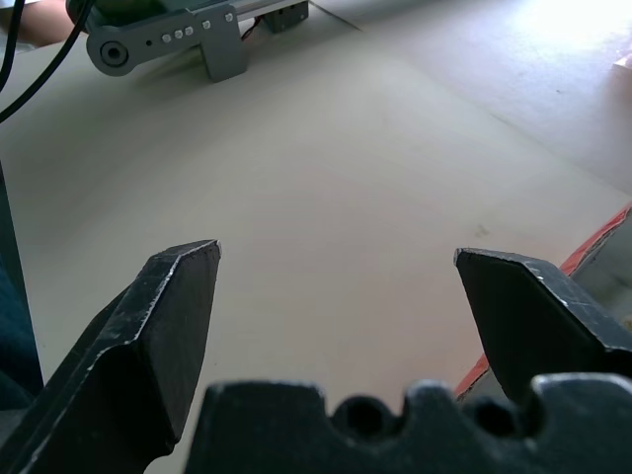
Q1. Report the depth value at the spot at pixel (420, 93). Report lengths in cm. A rough figure will do. Leave out the unit.
A1. 35

Q2. Can you tell me which is farther away, the spot at pixel (547, 72) or the spot at pixel (547, 14)?
A2. spot at pixel (547, 14)

Q3. How much farther from the viewer is the spot at pixel (308, 20) than the spot at pixel (52, 318), in cm? A rough figure will do. Leave out the unit.
A3. 23

Q4. Is the spot at pixel (504, 233) in excess of 50 cm from the lens? Reply YES or NO.
A4. NO

Q5. Range to the spot at pixel (246, 14), in cm? A rough figure will do. Leave out the unit.
A5. 34

Q6. How far off is the spot at pixel (420, 93) from the spot at pixel (52, 318), in cm? A rough figure will do. Leave out the unit.
A6. 33

Q7. I'm wondering how far the spot at pixel (547, 72) is from the spot at pixel (246, 14). Report lengths in cm. A rough figure will do. Leave out the unit.
A7. 28

